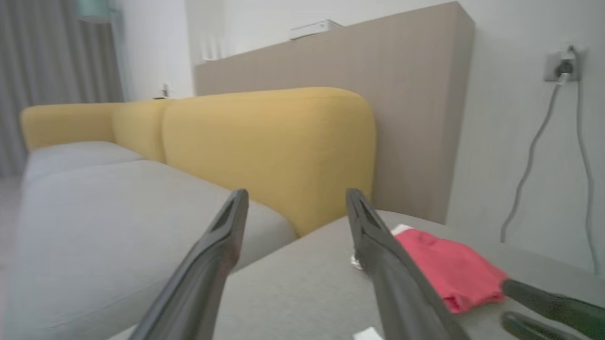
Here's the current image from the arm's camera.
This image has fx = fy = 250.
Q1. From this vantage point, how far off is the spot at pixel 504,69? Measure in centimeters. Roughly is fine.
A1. 82

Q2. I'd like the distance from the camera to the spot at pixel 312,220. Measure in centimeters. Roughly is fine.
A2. 69

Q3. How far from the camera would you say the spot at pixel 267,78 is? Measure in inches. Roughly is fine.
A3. 46

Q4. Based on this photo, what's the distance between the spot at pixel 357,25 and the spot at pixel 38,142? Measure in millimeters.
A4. 2502

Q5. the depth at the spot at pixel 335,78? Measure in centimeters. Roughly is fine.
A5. 92

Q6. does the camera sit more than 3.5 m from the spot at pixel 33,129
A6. no

